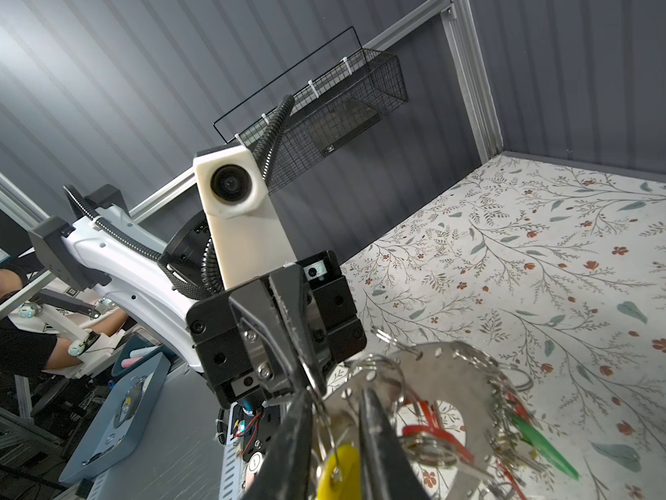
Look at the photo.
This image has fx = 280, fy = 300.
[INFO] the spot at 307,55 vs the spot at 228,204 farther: The spot at 307,55
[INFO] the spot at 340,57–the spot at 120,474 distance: 97.7 centimetres
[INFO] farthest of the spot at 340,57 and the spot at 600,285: The spot at 340,57
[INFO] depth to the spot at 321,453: 9.4 centimetres
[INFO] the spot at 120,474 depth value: 61.2 centimetres
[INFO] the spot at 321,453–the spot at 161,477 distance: 65.2 centimetres
